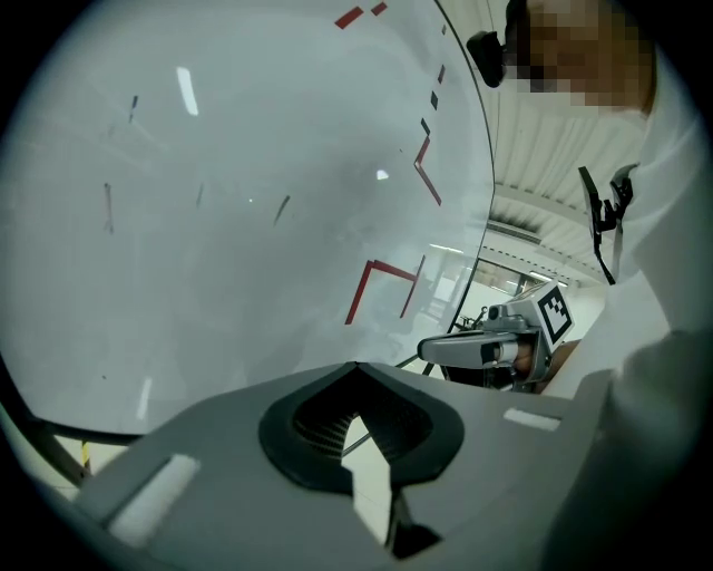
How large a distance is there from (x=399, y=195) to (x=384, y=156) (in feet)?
0.165

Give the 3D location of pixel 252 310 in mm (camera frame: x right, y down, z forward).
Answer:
(-81, 22, 115)

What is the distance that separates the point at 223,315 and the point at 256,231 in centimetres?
6.4

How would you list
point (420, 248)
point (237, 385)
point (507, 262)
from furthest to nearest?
1. point (507, 262)
2. point (420, 248)
3. point (237, 385)

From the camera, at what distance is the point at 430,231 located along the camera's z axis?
0.904 feet

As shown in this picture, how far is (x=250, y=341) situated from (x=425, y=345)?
17.0 centimetres

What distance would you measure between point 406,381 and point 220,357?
0.136 m

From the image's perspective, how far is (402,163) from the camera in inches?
6.77

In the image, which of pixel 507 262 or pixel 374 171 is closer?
pixel 374 171

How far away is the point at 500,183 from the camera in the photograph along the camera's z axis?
1862mm

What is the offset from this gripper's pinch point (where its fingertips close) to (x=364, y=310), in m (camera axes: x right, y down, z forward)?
(0.001, -0.016, 0.106)

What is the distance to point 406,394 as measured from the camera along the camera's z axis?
0.064 m

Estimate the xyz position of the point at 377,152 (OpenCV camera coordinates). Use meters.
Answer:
(0.019, -0.130, 0.142)

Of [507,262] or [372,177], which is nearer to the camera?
[372,177]

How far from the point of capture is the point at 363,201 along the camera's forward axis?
0.505 ft

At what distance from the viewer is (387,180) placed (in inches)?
6.50

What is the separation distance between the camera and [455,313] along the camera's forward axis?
2.599 ft

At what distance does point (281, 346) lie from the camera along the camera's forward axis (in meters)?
0.143

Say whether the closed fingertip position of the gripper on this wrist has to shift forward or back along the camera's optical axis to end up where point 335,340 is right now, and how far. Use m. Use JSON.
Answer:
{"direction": "forward", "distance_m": 0.086}

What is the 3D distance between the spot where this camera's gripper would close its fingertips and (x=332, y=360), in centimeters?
11.4

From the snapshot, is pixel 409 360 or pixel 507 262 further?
pixel 507 262

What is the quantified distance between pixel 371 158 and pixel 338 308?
0.515 feet

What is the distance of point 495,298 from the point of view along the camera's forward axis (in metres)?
4.294

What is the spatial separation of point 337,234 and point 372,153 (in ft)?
0.293

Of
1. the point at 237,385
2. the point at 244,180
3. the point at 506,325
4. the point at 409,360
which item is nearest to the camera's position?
the point at 244,180

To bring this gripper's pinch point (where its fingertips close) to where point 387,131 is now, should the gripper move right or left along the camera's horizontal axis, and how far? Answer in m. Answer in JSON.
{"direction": "right", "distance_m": 0.023}

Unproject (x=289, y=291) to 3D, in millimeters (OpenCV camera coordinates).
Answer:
(-57, 8, 133)
